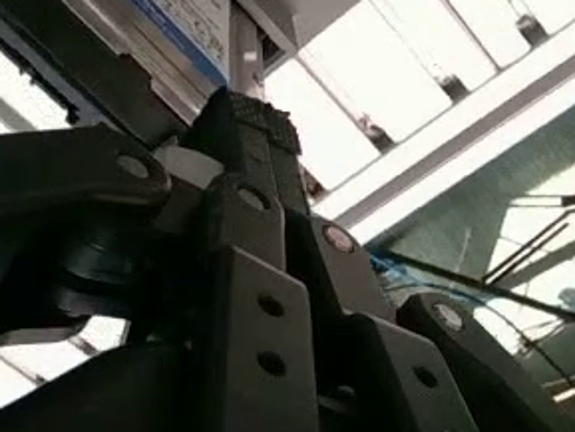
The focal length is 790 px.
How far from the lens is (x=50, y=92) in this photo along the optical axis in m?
0.18

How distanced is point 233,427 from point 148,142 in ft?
0.42

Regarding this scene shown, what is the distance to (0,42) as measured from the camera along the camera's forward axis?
6.87 inches

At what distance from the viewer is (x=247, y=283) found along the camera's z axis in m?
0.10

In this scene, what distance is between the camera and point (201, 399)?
7.7 cm

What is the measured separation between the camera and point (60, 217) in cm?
9.9

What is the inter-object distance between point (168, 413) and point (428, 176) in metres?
0.32

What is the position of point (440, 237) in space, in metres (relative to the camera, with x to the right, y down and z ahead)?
(0.271, 0.038, 1.465)

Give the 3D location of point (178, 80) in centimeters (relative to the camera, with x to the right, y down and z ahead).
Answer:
(-2.8, -3.4, 19.6)

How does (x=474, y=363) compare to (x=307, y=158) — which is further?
(x=307, y=158)

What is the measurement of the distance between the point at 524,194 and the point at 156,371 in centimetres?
140.9

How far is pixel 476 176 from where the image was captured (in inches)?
55.20

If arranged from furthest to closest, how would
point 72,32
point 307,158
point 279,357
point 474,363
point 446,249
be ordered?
point 446,249
point 307,158
point 72,32
point 474,363
point 279,357

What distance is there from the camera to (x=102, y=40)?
176 mm

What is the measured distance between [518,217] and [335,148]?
3.761 feet

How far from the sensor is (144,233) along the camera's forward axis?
0.353ft

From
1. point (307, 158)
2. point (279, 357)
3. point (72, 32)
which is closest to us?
point (279, 357)

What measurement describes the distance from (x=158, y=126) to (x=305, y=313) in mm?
102

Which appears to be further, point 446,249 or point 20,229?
point 446,249

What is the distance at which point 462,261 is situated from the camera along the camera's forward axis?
4.924 feet

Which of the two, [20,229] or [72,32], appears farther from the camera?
[72,32]

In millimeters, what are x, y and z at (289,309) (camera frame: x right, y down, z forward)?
(0, 11, 96)
